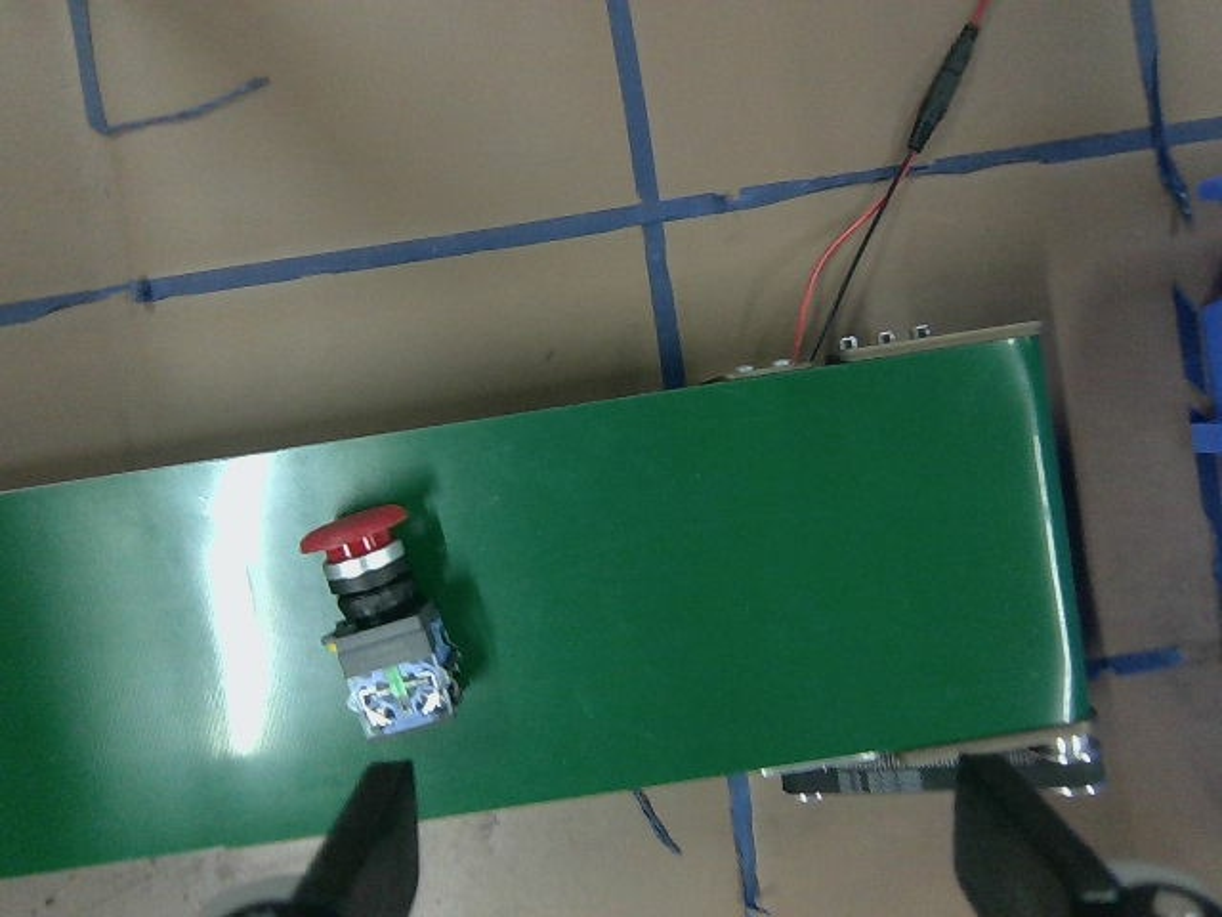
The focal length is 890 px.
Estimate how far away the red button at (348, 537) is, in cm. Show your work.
Actual span ≈ 3.8 cm
Edge pixels: (303, 551), (403, 520)
Apparent span = √((403 - 303)² + (551 - 520)²) = 105 px
Depth = focal length × actual span / apparent span = 890 × 3.8 / 105 = 32.2 cm
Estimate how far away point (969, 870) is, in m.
0.139
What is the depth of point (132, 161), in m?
0.404
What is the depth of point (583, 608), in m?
0.344
